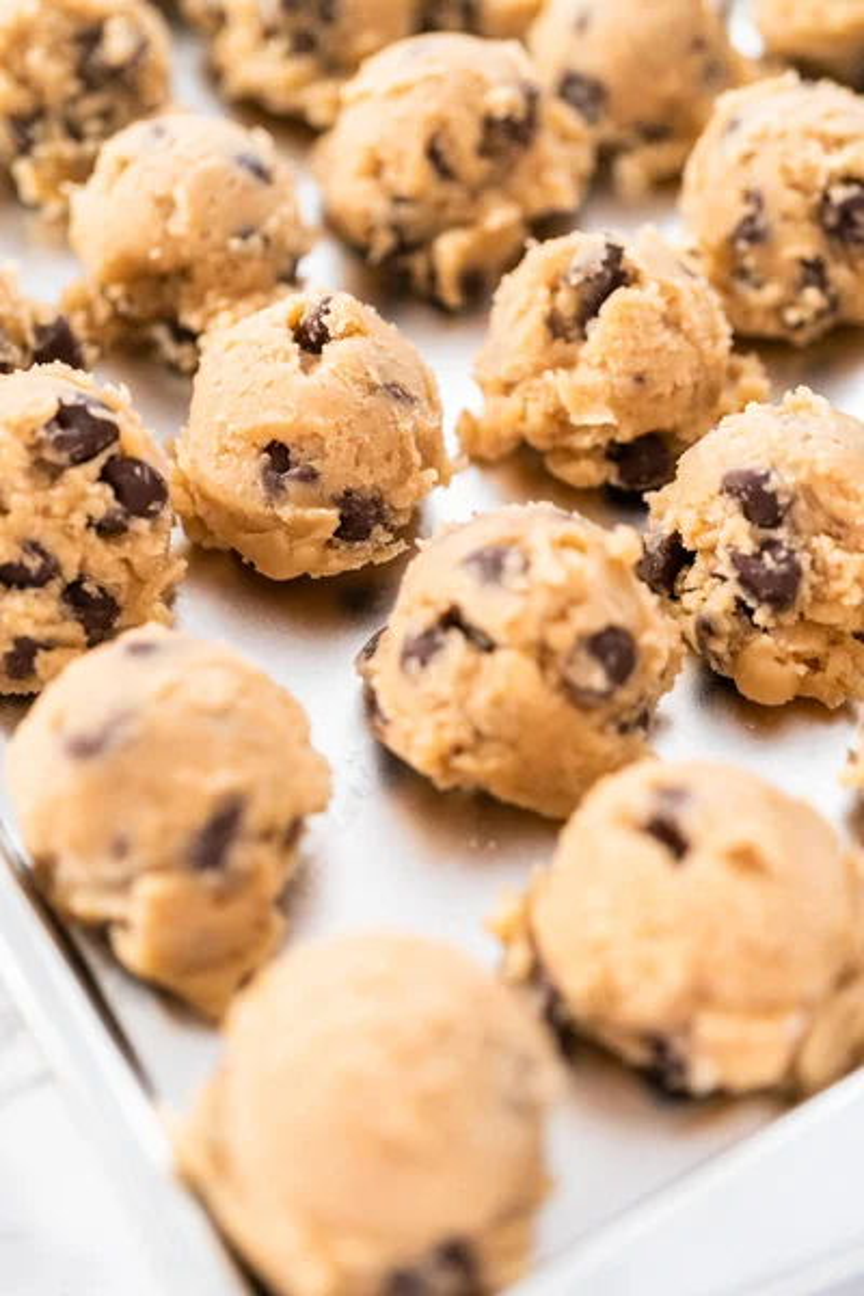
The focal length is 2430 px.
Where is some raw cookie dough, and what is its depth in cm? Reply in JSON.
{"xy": [374, 1122], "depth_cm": 26.2}
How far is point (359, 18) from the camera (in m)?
0.44
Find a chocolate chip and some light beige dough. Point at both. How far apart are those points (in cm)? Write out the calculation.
Chocolate chip: at (586, 290), depth: about 35.7 cm
Light beige dough: at (521, 657), depth: about 30.9 cm
Offset across the image: about 5.5 cm
Depth offset = 35.7 - 30.9 = 4.8 cm
Distance = sqrt(offset across the image^2 + depth offset^2) = sqrt(5.5^2 + 4.8^2) = 7.3 cm
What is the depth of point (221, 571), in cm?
35.6
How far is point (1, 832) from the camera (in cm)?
31.9
